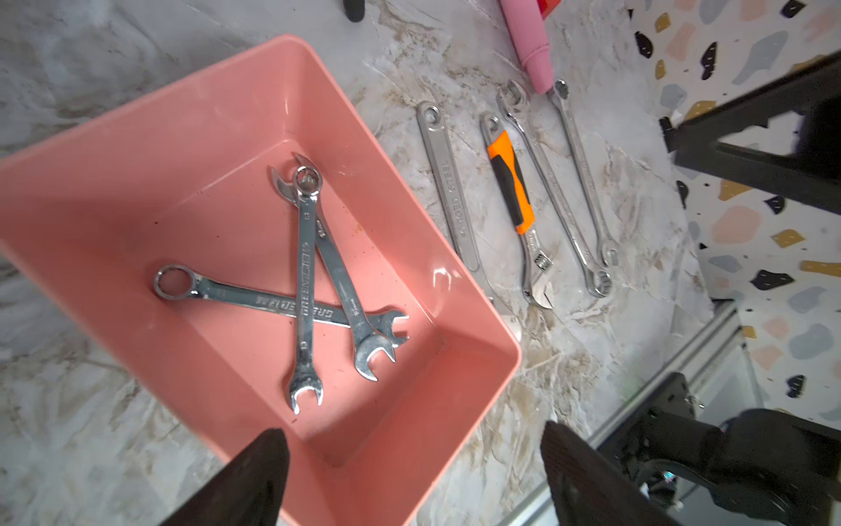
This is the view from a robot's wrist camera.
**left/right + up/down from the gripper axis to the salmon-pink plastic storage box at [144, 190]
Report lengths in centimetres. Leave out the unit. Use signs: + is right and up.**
(-15.0, 5.3)

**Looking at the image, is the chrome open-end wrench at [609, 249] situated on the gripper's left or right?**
right

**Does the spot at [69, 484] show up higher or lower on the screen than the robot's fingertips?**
lower

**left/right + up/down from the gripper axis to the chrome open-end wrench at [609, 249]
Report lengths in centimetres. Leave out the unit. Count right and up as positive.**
(25.3, -5.9)

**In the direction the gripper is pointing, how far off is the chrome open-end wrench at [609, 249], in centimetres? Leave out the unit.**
29.6

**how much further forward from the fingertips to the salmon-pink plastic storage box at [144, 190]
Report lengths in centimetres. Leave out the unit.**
10.3

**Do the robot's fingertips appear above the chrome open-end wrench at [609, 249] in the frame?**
no

